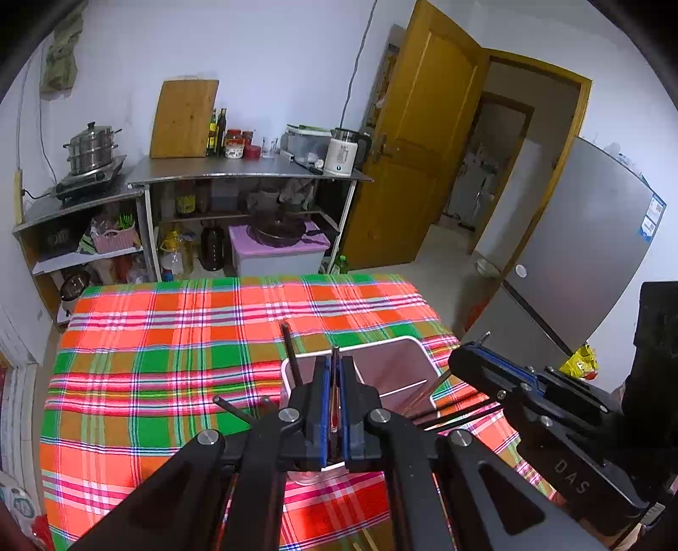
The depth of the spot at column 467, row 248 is 298.4 centimeters.
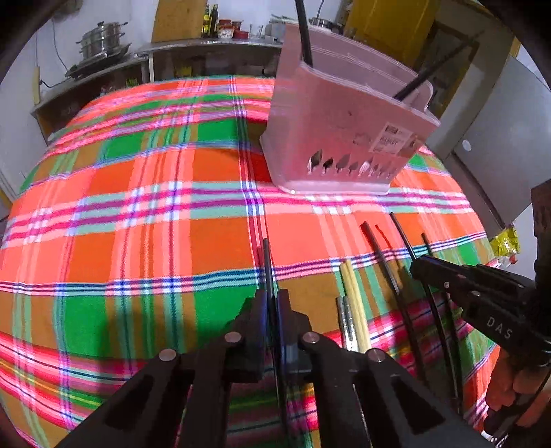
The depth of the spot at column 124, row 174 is 15.8 centimeters.
